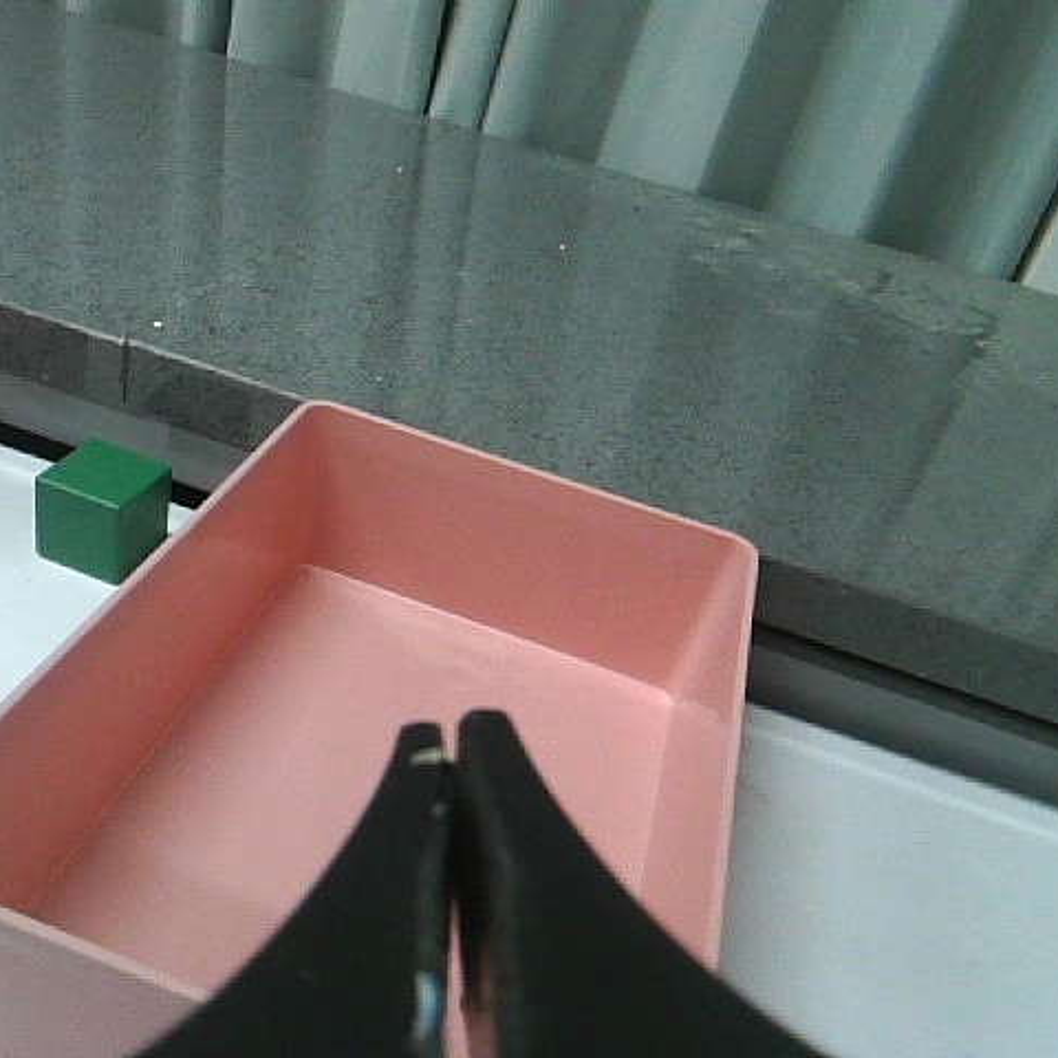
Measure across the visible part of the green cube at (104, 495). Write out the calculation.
Physical span ≈ 6.7 cm
Edge pixels: (78, 568), (121, 448)
Span in the image = √((121 - 78)² + (568 - 448)²) = 127 px
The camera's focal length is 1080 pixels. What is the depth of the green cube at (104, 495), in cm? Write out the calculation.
Depth = focal length · physical span / span in the image = 1080 · 6.7 / 127 = 57.0 cm
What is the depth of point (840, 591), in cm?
53.6
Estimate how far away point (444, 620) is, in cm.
58.6
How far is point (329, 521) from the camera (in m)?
0.585
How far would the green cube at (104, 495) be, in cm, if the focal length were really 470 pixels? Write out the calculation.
Depth = focal length · physical span / span in the image = 470 · 6.7 / 127 = 24.8 cm
